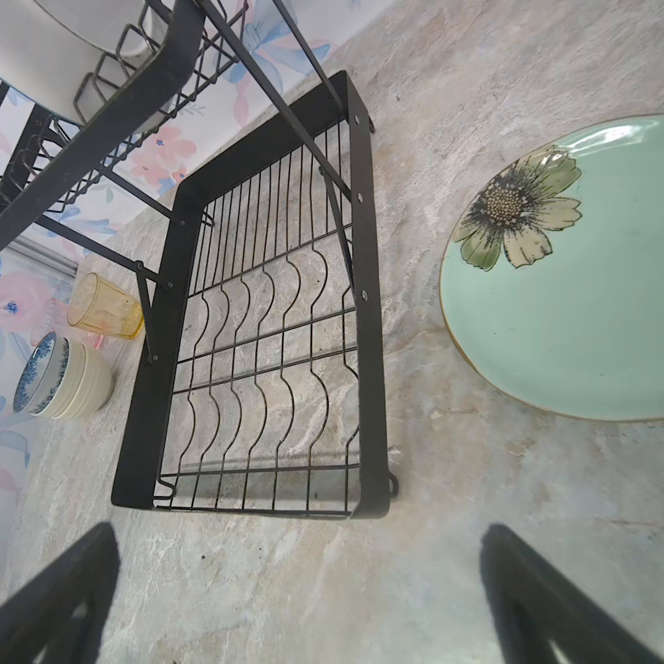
Prompt: If you counted objects on each side of the photo's vertical midline, which side's count, left or right, would leave out the plate at (x=650, y=273)?
Response: left

Prompt: Which way should a virtual pan shift the view, left or right, so that the plate at (x=650, y=273) drifts toward the edge?
Response: left

